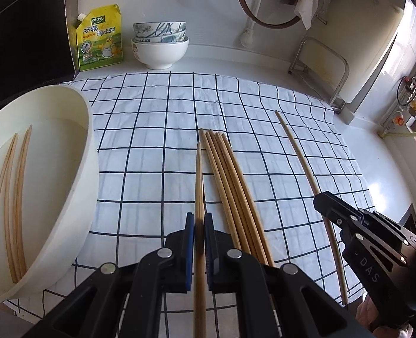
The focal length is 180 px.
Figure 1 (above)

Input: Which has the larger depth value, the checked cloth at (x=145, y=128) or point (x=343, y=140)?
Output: point (x=343, y=140)
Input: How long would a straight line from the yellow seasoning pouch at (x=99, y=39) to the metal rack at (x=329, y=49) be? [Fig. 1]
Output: 61.1 centimetres
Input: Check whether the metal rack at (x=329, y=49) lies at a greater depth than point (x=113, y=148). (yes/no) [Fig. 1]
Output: yes
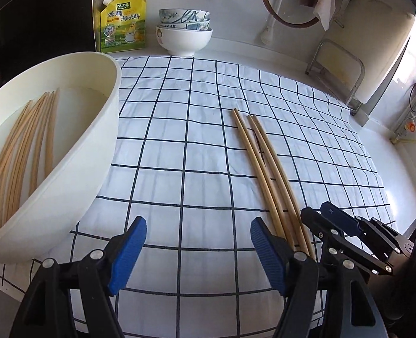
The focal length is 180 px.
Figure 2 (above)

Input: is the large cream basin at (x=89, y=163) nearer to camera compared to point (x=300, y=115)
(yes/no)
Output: yes
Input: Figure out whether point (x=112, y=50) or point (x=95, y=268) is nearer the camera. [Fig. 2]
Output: point (x=95, y=268)
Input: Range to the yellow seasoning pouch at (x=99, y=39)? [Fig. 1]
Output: 30.9 centimetres
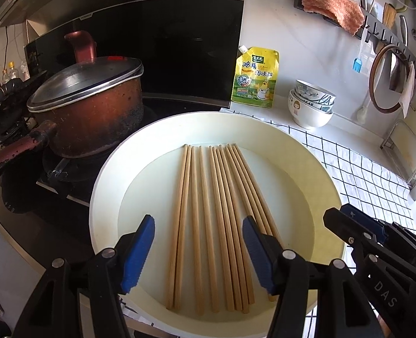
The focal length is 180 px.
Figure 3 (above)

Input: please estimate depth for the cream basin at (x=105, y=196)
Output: 16.9 centimetres
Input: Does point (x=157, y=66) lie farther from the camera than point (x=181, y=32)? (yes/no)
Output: yes
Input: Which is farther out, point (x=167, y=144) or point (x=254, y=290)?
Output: point (x=167, y=144)
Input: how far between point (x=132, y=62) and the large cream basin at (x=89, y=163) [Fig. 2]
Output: 29.9 centimetres
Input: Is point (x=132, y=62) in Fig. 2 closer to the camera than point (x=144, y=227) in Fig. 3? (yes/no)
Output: no
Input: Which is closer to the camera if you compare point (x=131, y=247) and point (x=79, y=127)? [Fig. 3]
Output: point (x=131, y=247)
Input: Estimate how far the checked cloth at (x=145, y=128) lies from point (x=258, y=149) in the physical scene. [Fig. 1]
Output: 16.9 centimetres
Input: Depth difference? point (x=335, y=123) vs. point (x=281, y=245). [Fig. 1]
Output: 20.4 centimetres
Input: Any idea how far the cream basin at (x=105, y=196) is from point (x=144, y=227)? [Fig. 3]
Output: 10.2 centimetres
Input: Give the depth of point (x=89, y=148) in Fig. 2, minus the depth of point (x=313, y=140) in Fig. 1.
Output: -21.7 centimetres
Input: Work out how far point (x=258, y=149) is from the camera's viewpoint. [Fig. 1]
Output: 26.3 centimetres
